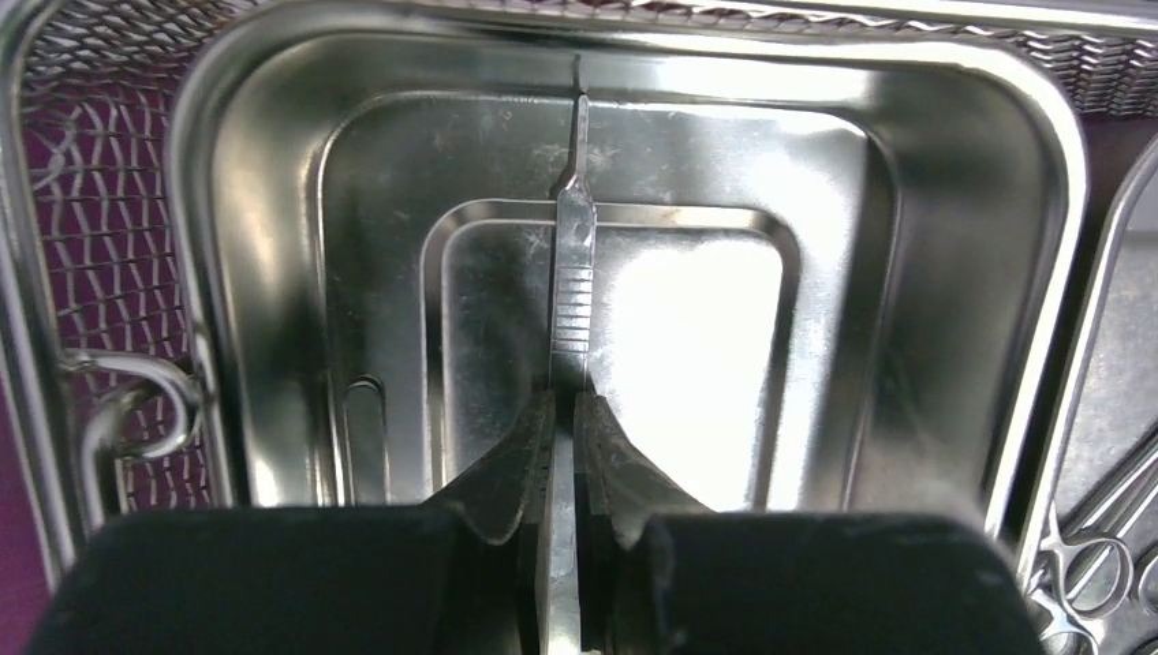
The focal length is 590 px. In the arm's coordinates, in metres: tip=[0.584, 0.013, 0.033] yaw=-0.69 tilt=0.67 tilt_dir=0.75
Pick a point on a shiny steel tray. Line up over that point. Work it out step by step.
Shiny steel tray: pixel (837, 180)
Going straight down, the gripper lands at: (569, 392)
Error right in the image ≈ 0.070 m
Error up in the image ≈ 0.057 m
Image right, in the arm's axes = (cos(yaw), sin(yaw)) = (cos(-0.69), sin(-0.69)) = (0.771, -0.637)
Image up, in the arm's axes = (-sin(yaw), cos(yaw)) = (0.637, 0.771)
Move = error right * image right + error up * image up = 0.070 * (0.771, -0.637) + 0.057 * (0.637, 0.771) = (0.090, -0.001) m
Target = tip + move = (0.584, 0.013) + (0.090, -0.001) = (0.674, 0.012) m
Length of the move = sqrt(0.090^2 + (-0.001)^2) = 0.090 m
Already lined up (within 0.02 m)? 0.090 >= 0.02, so no
